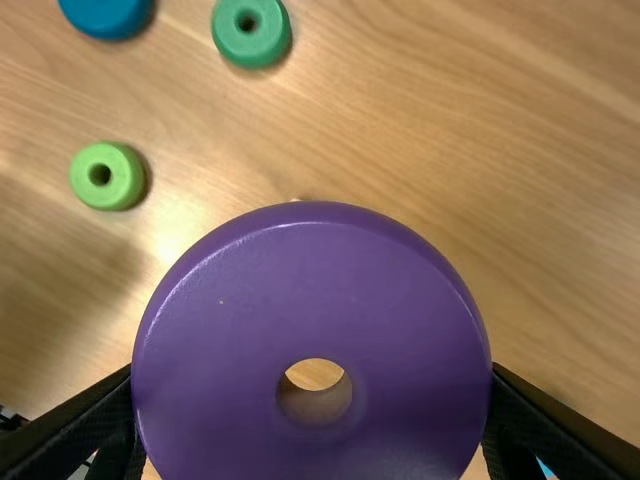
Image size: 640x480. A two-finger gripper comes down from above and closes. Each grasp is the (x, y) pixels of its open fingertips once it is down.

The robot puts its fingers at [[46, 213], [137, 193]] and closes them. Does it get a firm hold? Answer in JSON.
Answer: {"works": false, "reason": "finger_hits_object"}

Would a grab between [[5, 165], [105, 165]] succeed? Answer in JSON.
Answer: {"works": false, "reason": "finger_hits_object"}

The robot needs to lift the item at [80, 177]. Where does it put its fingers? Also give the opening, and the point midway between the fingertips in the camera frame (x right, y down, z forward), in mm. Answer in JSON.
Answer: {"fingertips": [[106, 223], [120, 129]], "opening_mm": 74, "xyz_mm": [-156, -51, 302]}

